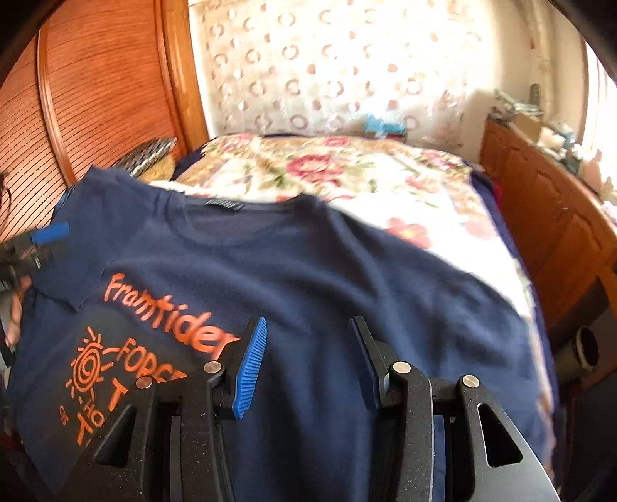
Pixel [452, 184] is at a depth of 804mm.
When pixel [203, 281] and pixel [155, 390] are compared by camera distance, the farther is pixel [203, 281].
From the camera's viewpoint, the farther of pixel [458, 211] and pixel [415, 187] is pixel [415, 187].
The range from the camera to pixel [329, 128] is 1686mm.
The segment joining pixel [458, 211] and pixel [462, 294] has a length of 674mm.
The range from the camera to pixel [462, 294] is 167mm.
